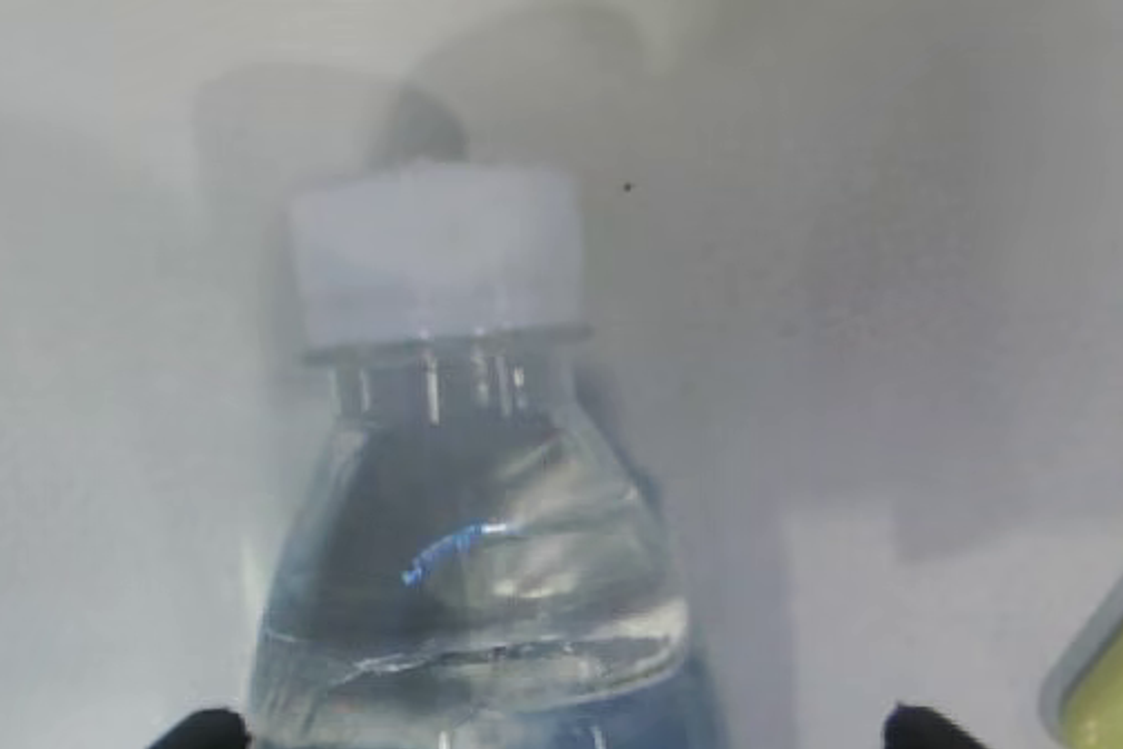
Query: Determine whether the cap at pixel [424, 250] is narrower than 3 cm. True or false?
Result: true
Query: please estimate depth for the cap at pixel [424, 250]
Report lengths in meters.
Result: 0.111
